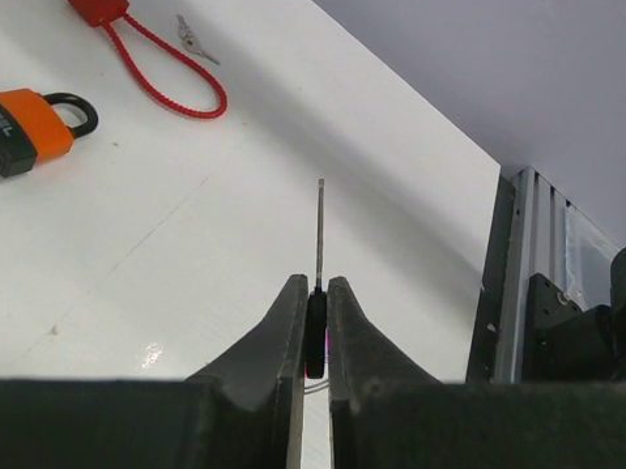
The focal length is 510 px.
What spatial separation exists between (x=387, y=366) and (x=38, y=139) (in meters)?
0.255

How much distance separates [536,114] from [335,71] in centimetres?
28.2

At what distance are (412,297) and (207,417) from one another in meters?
0.373

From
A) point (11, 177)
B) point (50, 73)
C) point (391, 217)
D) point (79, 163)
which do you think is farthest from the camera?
point (391, 217)

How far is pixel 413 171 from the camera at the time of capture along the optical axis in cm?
49.9

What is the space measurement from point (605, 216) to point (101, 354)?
2.169ft

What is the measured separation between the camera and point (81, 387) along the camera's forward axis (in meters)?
0.035

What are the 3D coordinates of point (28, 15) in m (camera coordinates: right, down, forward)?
(-0.191, -0.148, 0.341)

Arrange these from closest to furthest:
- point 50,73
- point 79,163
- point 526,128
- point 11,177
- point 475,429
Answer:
point 475,429 < point 11,177 < point 79,163 < point 50,73 < point 526,128

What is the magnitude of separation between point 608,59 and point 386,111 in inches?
10.76

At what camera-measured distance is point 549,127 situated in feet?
2.079

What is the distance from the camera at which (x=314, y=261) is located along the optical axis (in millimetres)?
359

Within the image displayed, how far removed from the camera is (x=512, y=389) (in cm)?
3.4

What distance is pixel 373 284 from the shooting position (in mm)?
381

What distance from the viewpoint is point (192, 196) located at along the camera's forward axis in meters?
0.333

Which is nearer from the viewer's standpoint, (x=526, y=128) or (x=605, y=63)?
(x=605, y=63)

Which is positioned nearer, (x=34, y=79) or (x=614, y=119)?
(x=34, y=79)

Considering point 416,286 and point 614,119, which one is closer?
point 416,286

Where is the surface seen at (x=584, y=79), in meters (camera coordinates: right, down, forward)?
(0.323, -0.185, 0.587)

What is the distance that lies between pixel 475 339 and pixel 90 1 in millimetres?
400

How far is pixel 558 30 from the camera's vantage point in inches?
22.35

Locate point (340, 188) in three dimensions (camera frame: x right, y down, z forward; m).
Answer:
(0.023, -0.038, 0.421)

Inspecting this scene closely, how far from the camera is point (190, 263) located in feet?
0.997
